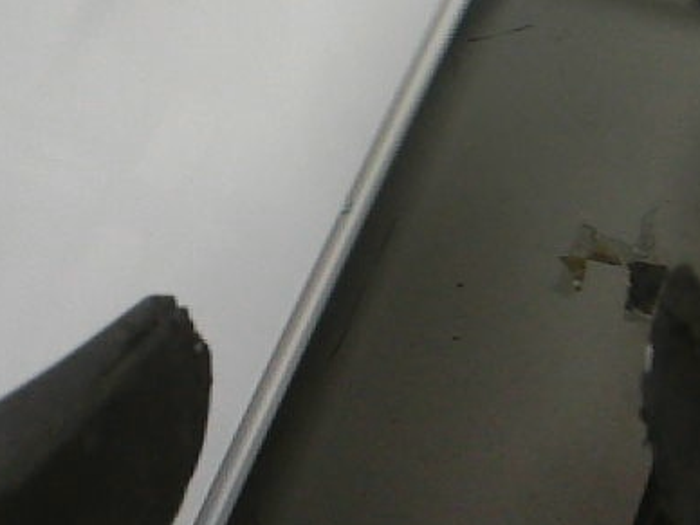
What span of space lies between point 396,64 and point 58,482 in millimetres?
418

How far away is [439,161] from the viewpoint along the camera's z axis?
1.19 meters

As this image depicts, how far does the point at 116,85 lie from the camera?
1.243ft

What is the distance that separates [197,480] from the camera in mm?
431

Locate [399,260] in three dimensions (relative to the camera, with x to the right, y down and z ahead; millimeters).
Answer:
(65, -2, 1168)

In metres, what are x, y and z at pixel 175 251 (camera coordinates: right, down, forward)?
(-0.079, -0.006, 0.412)

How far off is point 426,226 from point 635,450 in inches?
14.76

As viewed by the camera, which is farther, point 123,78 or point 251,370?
point 251,370

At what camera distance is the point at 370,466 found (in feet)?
3.65

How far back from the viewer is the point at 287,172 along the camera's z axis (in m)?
0.45

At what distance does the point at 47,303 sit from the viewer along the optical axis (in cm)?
37.8

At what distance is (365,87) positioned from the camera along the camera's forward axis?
469 mm

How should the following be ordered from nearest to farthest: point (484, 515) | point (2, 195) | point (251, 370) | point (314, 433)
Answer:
1. point (2, 195)
2. point (251, 370)
3. point (484, 515)
4. point (314, 433)

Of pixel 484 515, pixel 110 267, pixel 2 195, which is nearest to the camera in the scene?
pixel 2 195

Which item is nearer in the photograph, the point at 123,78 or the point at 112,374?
the point at 112,374

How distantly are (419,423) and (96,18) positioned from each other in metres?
0.82

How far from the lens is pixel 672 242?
1089mm

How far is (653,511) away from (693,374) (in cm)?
96.1

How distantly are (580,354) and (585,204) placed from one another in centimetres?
19.3

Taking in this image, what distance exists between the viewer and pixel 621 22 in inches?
46.53

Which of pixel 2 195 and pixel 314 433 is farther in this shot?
pixel 314 433

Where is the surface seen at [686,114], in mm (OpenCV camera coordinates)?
(444, -193, 1126)

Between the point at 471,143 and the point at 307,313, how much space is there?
767 mm
